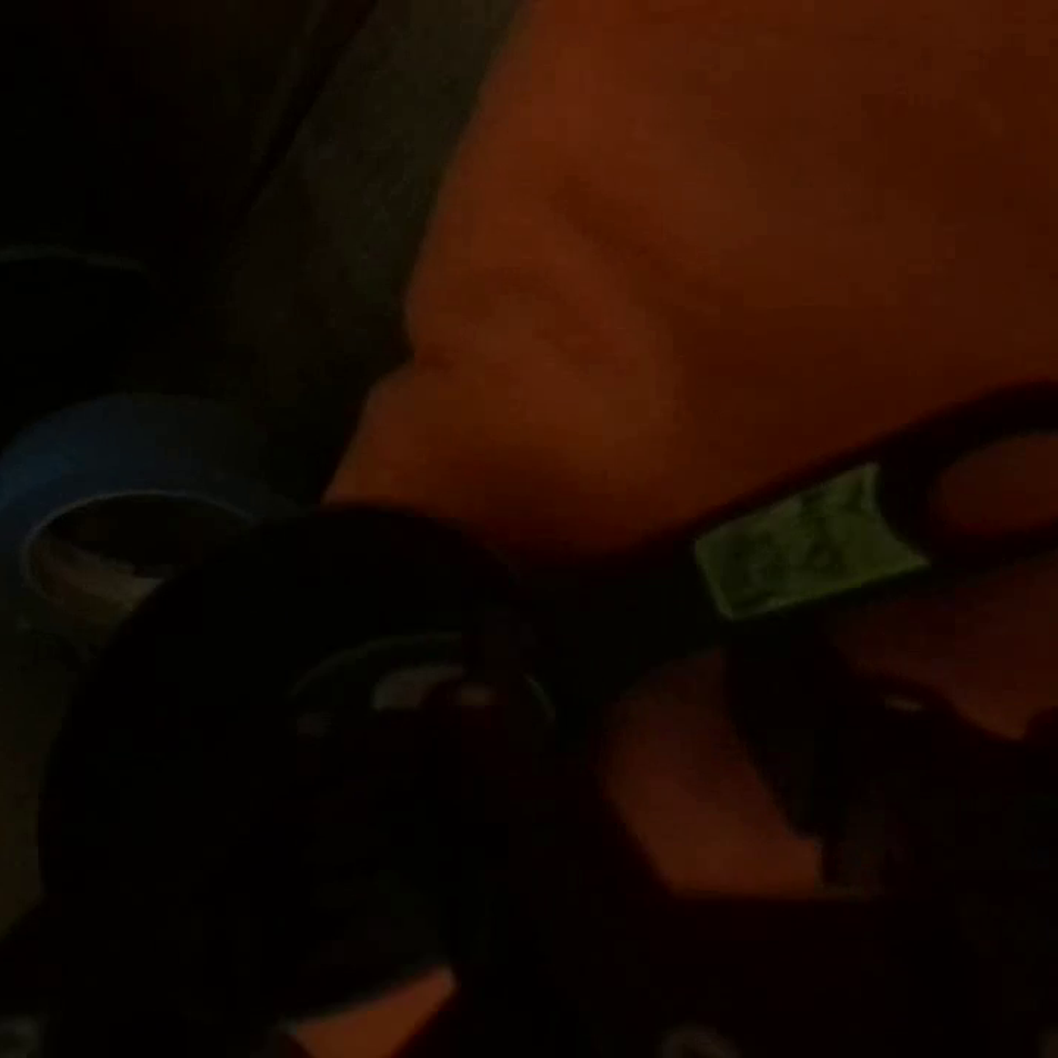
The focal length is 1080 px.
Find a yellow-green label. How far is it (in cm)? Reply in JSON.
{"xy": [808, 548], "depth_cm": 14.8}
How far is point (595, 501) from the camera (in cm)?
17.5
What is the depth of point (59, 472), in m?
0.307
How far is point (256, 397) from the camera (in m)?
0.400
